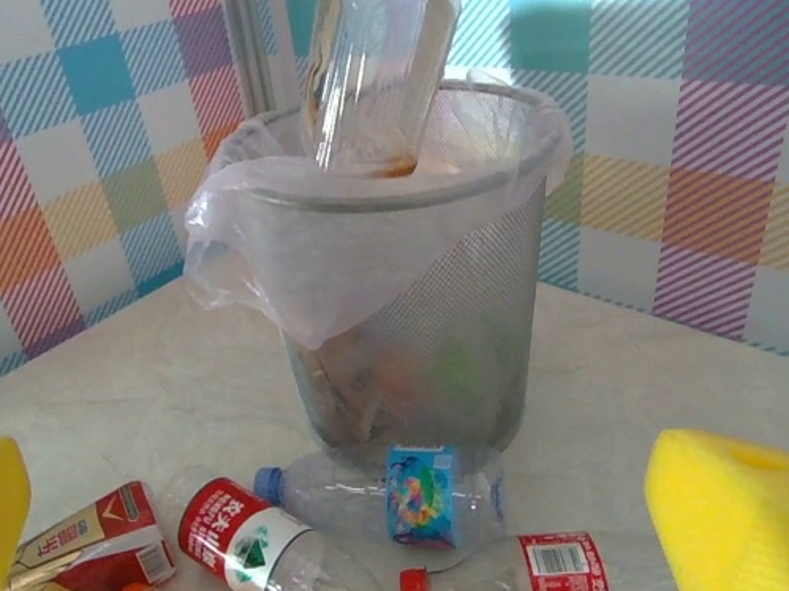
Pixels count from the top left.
the bin near (459,294) L/R of the fingertips	right
the bin near (459,294) depth along approach from the jaw tips	280 millimeters
